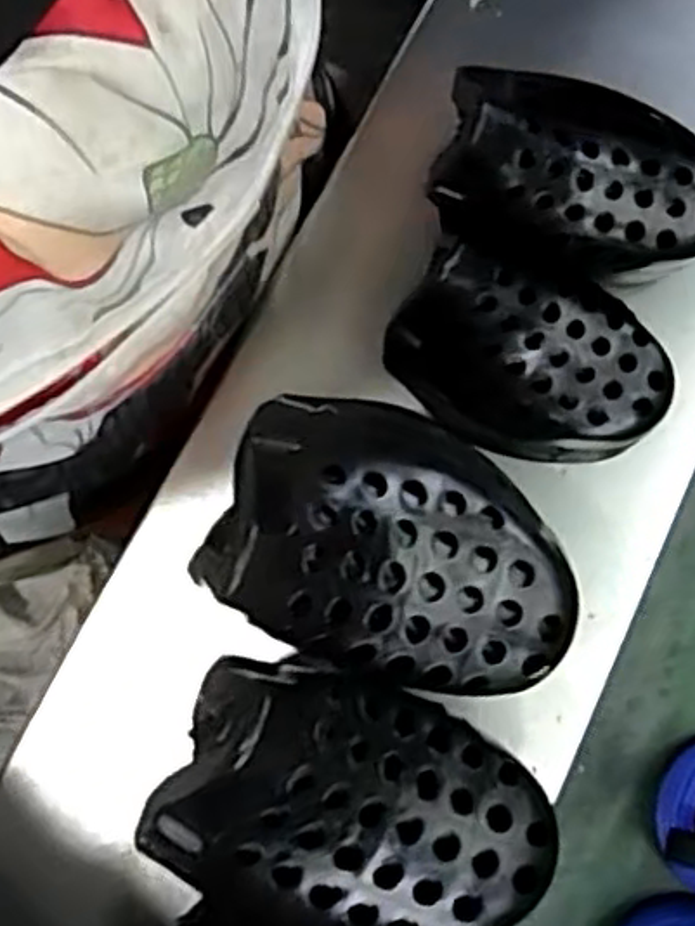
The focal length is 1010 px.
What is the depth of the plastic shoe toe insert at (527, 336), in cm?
46.6
